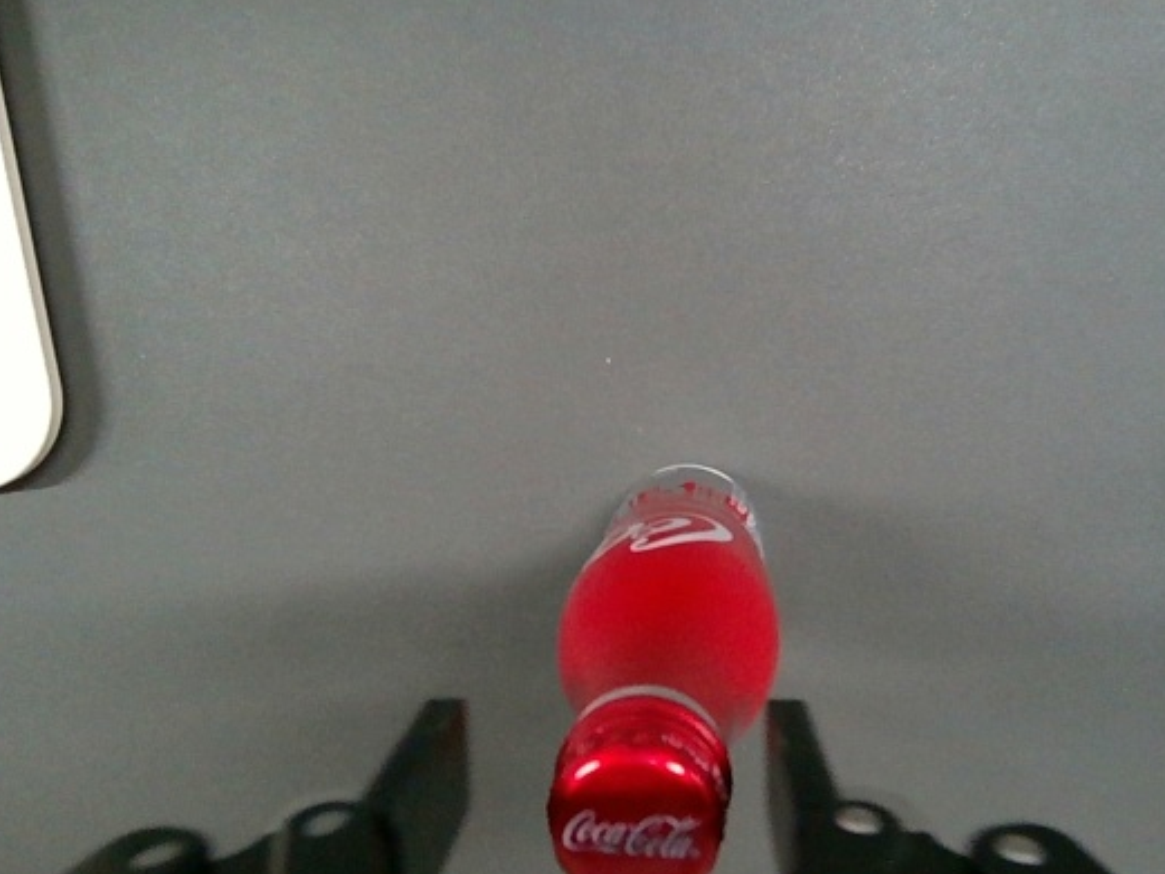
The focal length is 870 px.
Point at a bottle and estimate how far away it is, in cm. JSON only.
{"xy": [671, 615], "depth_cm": 17.7}
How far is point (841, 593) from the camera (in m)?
0.30
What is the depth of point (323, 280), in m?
0.30
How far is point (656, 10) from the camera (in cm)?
28.3
